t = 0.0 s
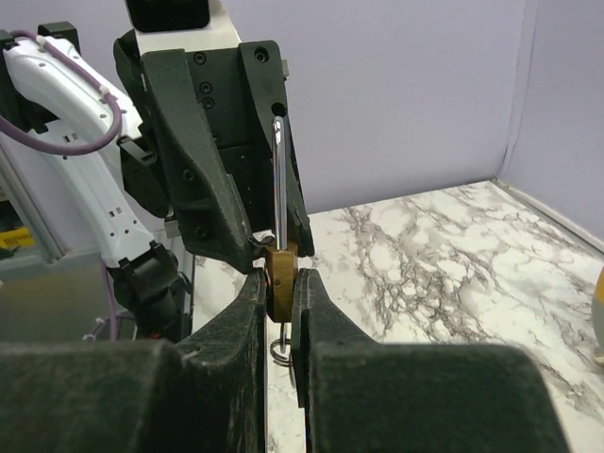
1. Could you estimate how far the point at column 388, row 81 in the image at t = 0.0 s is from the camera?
~75.7cm
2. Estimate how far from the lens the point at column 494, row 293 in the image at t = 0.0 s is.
~59.2cm
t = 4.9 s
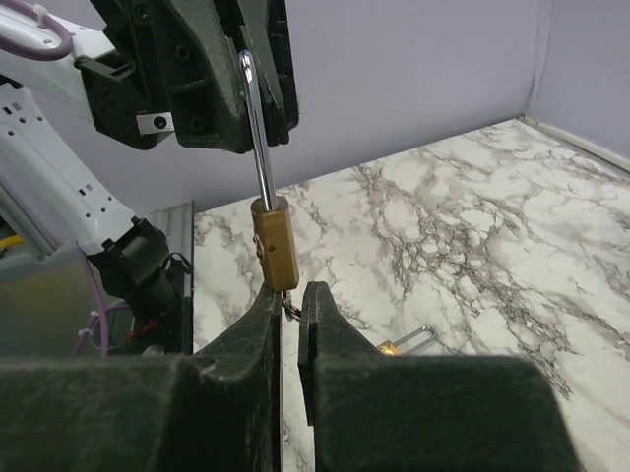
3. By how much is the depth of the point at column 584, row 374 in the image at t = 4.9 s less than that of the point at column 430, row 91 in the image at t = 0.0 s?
39.7cm
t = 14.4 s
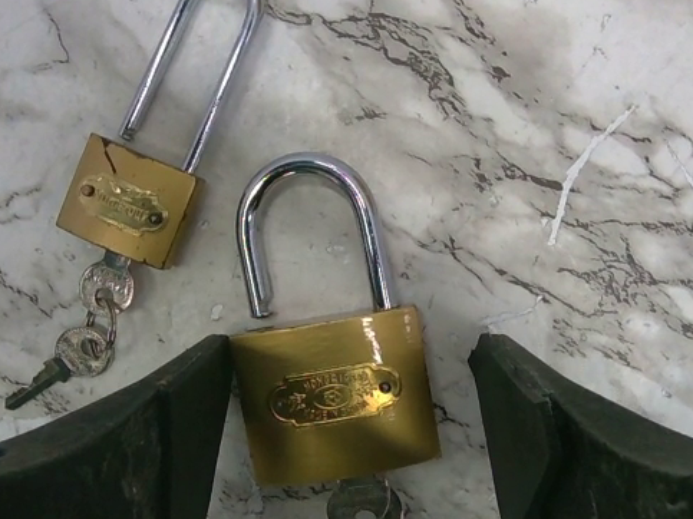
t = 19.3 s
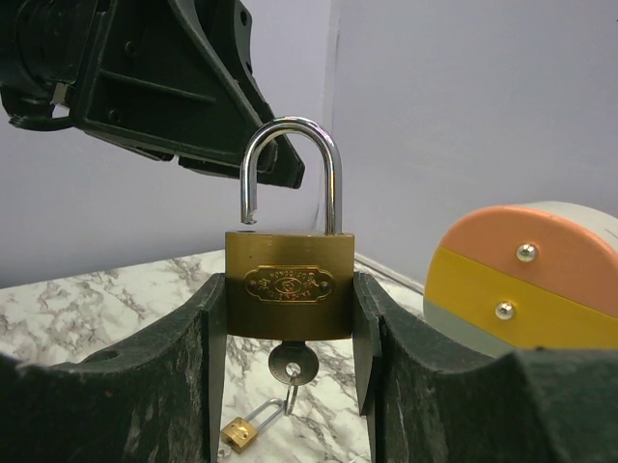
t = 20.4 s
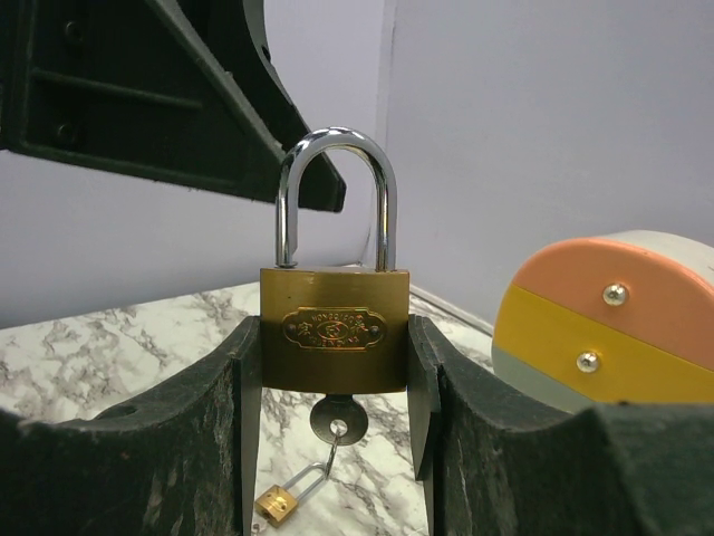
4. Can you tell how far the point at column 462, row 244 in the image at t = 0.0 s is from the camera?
~70.3cm
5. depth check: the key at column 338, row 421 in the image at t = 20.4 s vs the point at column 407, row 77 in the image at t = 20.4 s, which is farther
the point at column 407, row 77 in the image at t = 20.4 s
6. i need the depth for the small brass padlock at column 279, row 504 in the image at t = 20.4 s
~38.1cm
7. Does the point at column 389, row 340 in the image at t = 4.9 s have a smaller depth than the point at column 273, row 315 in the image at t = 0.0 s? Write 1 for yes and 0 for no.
0
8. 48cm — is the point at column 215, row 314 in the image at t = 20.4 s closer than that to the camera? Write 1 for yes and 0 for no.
0
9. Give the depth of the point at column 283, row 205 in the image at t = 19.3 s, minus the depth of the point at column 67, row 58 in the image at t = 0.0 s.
58.6cm
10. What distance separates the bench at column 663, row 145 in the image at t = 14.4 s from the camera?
~14.6cm
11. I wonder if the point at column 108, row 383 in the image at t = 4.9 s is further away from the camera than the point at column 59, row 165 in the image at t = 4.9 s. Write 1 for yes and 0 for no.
0
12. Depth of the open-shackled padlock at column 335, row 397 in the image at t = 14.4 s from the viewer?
~14.1cm
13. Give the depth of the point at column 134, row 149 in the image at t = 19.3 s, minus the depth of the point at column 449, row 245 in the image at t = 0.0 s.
-51.4cm
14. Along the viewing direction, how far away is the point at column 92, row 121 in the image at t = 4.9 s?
~30.9cm
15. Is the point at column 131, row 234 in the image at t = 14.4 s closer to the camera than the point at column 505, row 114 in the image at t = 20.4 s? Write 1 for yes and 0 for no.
1
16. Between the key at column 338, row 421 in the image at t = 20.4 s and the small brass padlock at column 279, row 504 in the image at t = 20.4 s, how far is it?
~28.7cm
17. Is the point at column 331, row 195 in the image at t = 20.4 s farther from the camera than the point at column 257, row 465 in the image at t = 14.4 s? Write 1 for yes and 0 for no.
1
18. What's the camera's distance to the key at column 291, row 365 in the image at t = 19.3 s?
~14.5cm
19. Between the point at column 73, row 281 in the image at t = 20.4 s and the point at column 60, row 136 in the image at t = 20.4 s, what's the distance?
~62.5cm
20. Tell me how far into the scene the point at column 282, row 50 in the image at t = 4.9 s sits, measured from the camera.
~18.6cm
